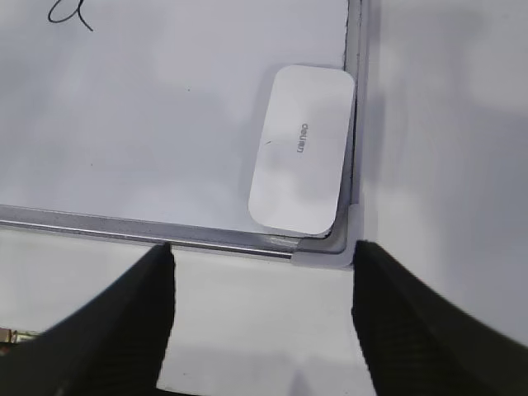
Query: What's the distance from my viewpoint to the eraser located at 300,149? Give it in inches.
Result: 11.6
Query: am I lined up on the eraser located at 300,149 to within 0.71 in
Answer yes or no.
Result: No
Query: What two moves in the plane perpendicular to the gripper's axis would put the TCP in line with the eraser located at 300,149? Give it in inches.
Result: 1.2 right, 1.0 down
